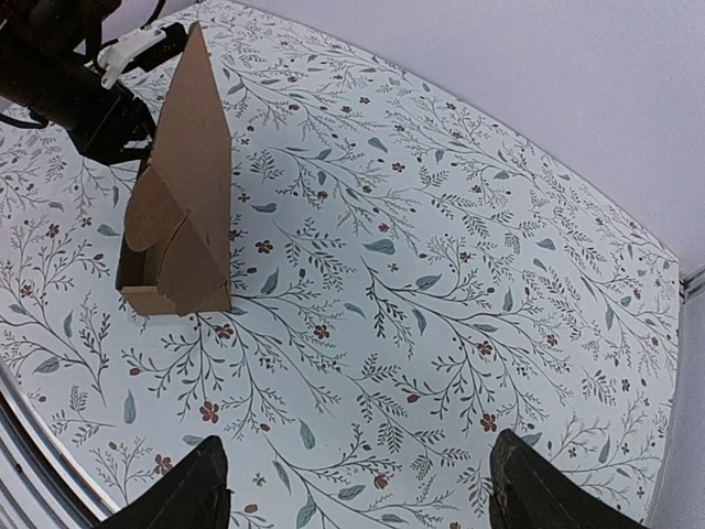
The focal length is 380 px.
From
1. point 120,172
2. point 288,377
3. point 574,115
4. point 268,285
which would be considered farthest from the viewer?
point 574,115

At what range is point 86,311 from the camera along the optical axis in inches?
11.79

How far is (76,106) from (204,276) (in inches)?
7.23

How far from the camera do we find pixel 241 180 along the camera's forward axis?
16.14 inches

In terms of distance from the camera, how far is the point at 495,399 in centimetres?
33.0

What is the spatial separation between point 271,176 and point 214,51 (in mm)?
327

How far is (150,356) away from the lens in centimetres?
29.4

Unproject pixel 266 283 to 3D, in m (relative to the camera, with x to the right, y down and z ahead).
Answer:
(-0.084, 0.021, 0.352)

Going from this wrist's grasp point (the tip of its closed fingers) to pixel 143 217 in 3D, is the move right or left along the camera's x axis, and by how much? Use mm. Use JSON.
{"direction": "left", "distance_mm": 131}

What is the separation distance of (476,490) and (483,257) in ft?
0.824

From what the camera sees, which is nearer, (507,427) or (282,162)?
(507,427)

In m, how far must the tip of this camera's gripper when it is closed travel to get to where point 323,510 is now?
0.222

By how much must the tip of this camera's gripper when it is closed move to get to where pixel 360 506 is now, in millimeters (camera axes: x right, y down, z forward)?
(4, 147, 170)

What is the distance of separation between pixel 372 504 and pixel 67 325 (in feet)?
1.063

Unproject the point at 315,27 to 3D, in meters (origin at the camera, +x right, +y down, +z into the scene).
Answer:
(-0.075, -0.458, 0.633)

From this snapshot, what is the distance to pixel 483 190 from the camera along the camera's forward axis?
47.1 centimetres

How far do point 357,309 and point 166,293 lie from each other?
0.174 meters

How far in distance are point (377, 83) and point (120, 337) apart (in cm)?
50.9

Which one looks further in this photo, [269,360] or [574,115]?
[574,115]

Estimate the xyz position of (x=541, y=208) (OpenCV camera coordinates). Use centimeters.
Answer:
(26.1, -7.4, 47.7)

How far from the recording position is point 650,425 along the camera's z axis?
13.18 inches

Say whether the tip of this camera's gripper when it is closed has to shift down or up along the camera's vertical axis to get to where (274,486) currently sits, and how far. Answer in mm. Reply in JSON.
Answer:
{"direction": "down", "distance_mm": 127}

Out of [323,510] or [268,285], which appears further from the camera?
[268,285]

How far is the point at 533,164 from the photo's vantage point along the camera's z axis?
20.72 inches

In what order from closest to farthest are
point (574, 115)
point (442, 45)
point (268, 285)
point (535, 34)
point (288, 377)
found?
point (288, 377), point (268, 285), point (535, 34), point (574, 115), point (442, 45)

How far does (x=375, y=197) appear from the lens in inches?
16.90

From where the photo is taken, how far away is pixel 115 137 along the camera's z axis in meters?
0.269
